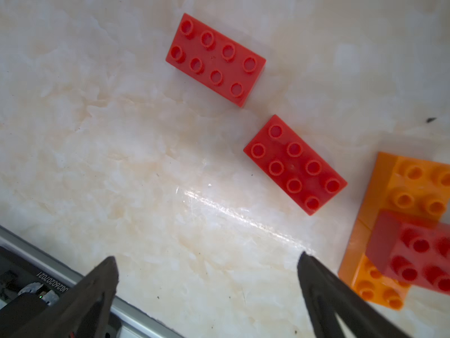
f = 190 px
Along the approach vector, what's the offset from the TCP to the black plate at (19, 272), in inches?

About 3.2 inches, forward only.

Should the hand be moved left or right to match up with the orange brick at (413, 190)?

Right for the orange brick at (413, 190).

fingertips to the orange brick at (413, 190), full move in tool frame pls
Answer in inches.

It's 4.9 inches to the right, 0.9 inches up and 1.4 inches forward in the gripper's frame.

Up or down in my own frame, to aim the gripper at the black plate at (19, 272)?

In the end effector's frame, the vertical direction toward the black plate at (19, 272) is down.

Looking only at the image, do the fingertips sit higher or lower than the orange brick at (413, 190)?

In the image, the fingertips appear lower than the orange brick at (413, 190).

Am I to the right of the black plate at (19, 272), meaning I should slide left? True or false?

True.

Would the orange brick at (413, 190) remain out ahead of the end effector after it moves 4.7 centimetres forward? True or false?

False.

